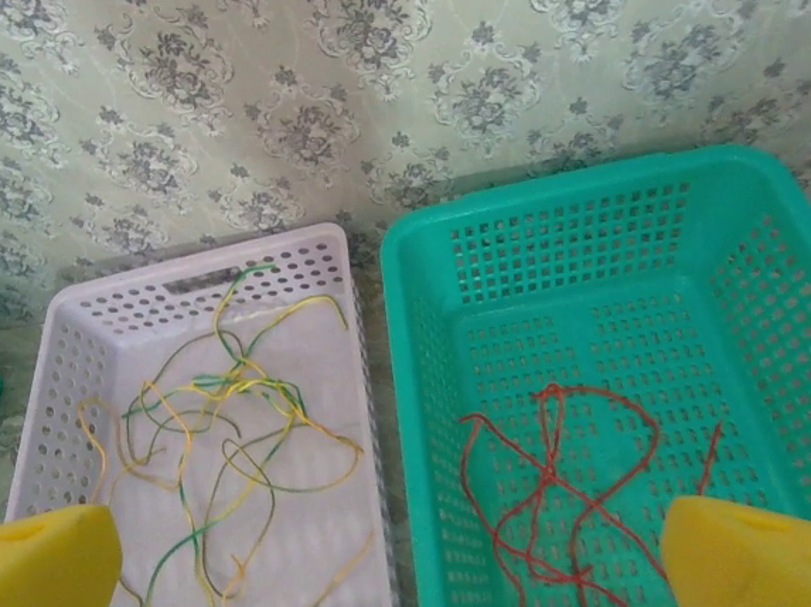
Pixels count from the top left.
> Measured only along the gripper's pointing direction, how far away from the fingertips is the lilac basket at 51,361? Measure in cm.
30.7
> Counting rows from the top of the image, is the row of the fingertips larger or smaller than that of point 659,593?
smaller
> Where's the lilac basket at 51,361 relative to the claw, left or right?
left
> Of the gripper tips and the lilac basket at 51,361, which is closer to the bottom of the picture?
the gripper tips
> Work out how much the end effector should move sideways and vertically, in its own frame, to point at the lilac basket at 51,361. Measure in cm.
26.2 left, then 14.2 down
